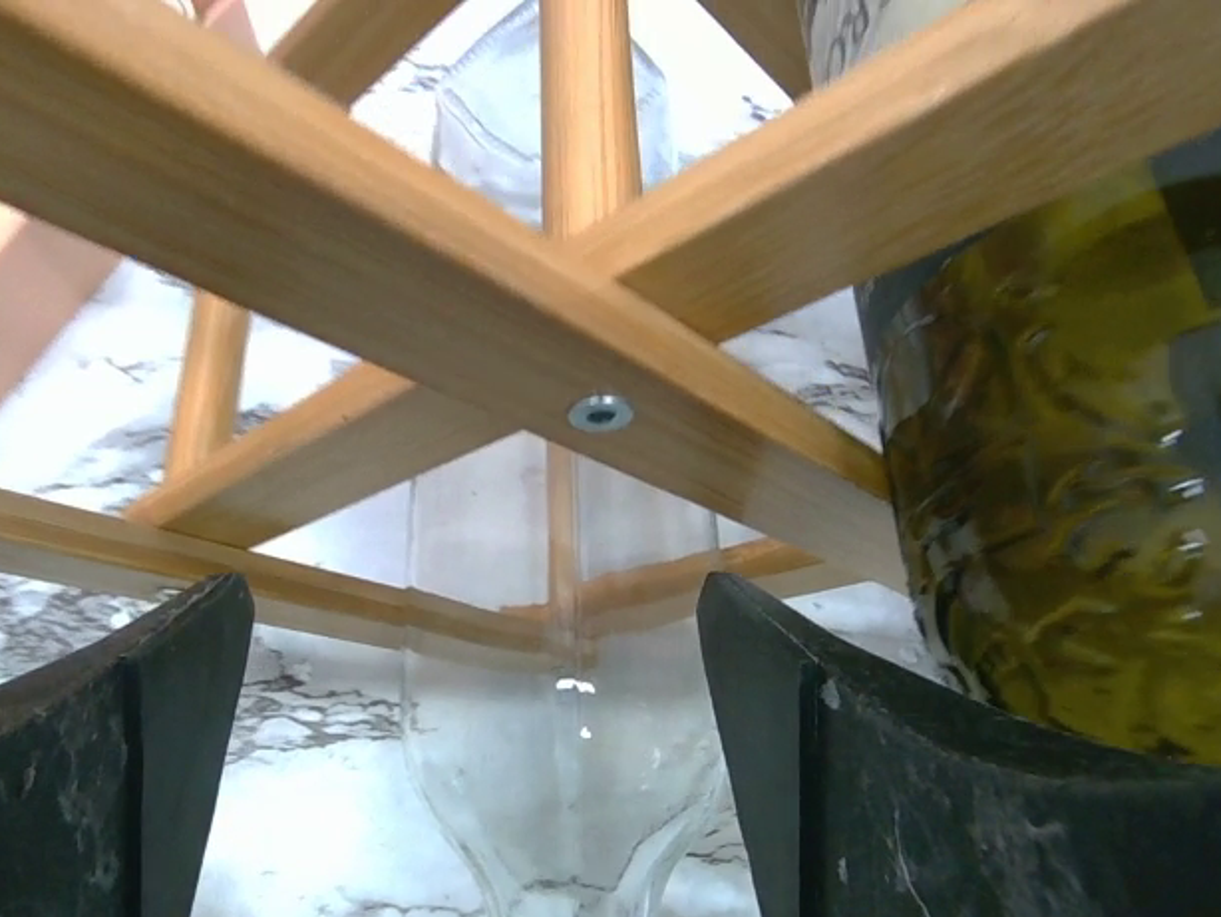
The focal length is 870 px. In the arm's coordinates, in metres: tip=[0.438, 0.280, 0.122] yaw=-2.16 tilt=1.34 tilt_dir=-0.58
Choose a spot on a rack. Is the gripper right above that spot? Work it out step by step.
Rack: pixel (177, 144)
Spot straight below the gripper: (477, 592)
Offset right in the image ≈ -0.014 m
Offset up in the image ≈ -0.001 m
Image right, in the arm's axes = (cos(yaw), sin(yaw)) = (cos(-2.16), sin(-2.16)) = (-0.556, -0.831)
Image up, in the arm's axes = (-sin(yaw), cos(yaw)) = (0.831, -0.556)
Move = offset right * image right + offset up * image up = -0.014 * (-0.556, -0.831) + (-0.001) * (0.831, -0.556) = (0.007, 0.012) m
Target = tip + move = (0.438, 0.280) + (0.007, 0.012) = (0.445, 0.292) m
Length of the move = sqrt(0.007^2 + 0.012^2) = 0.014 m
Lined up (within 0.02 m)? 0.014 < 0.02, so yes
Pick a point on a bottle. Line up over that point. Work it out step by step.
Bottle: pixel (1108, 347)
Spot straight below the gripper: (477, 592)
Offset right in the image ≈ 0.069 m
Offset up in the image ≈ 0.000 m
Image right, in the arm's axes = (cos(yaw), sin(yaw)) = (cos(-2.16), sin(-2.16)) = (-0.556, -0.831)
Image up, in the arm's axes = (-sin(yaw), cos(yaw)) = (0.831, -0.556)
Move = offset right * image right + offset up * image up = 0.069 * (-0.556, -0.831) + 0.000 * (0.831, -0.556) = (-0.038, -0.057) m
Target = tip + move = (0.438, 0.280) + (-0.038, -0.057) = (0.400, 0.223) m
Length of the move = sqrt((-0.038)^2 + (-0.057)^2) = 0.069 m
Lined up to begin with (within 0.02 m)? 0.069 >= 0.02, so no
